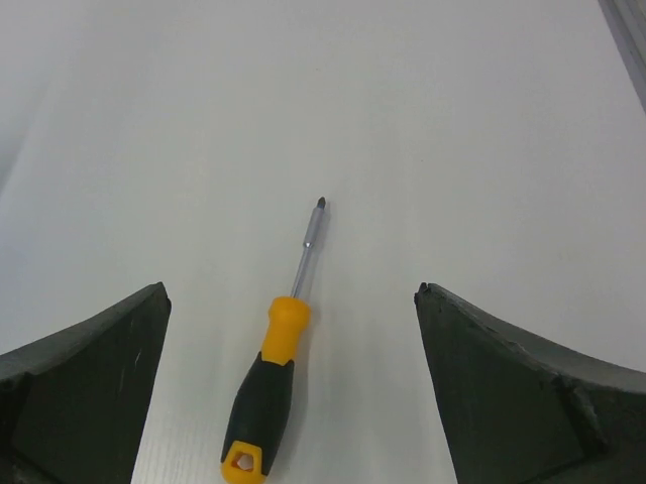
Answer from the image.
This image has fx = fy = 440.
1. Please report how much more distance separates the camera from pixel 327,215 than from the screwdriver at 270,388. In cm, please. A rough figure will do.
8
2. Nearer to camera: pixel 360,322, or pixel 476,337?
pixel 476,337
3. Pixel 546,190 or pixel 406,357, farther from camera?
pixel 546,190
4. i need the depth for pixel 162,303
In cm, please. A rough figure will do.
14
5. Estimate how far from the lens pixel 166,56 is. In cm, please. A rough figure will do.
41
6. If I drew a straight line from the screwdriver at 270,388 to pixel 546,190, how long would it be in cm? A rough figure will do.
24
